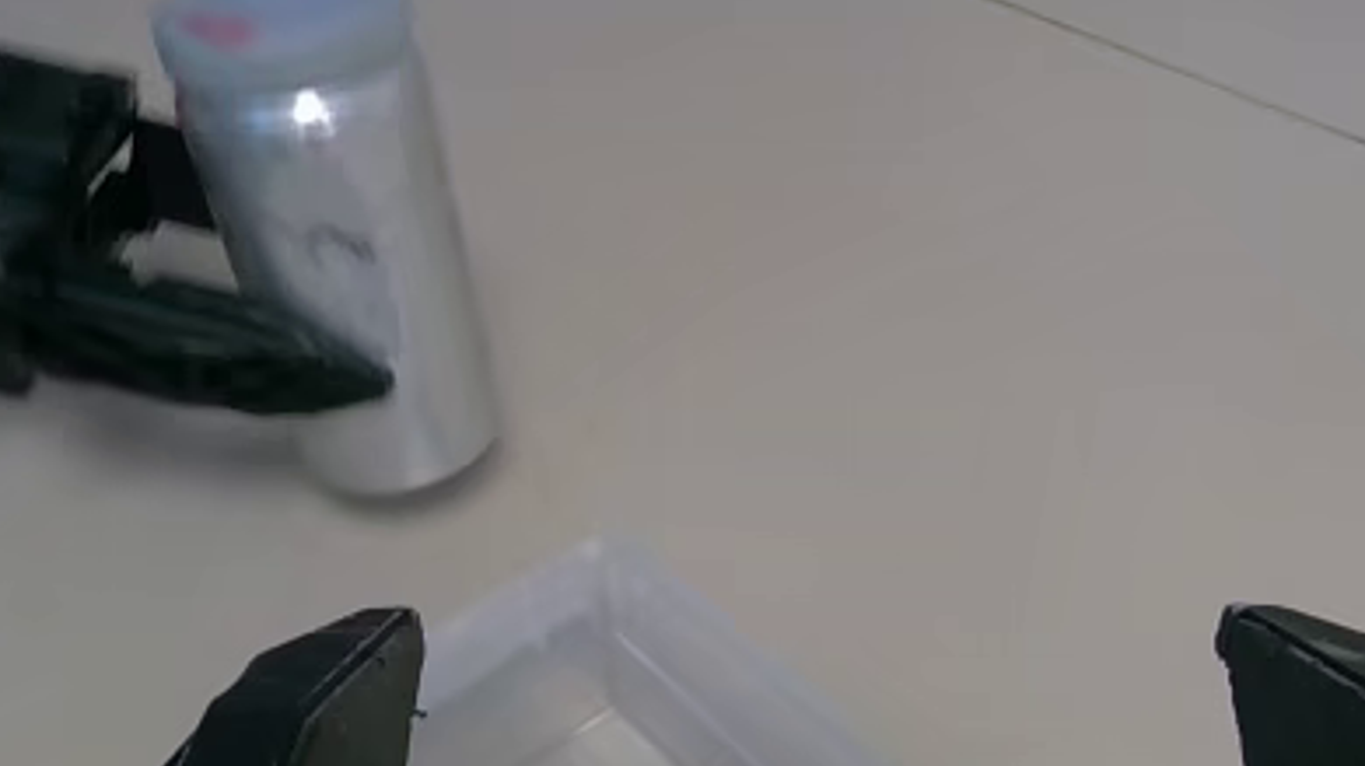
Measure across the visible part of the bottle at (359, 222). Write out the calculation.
Physical size ≈ 5.5 cm
Opposite edges: (227, 255), (448, 200)
Size in the image = √((448 − 227)² + (255 − 200)²) = 228 px
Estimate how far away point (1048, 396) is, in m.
0.405
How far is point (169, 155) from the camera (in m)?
0.362
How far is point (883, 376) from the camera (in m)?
0.417
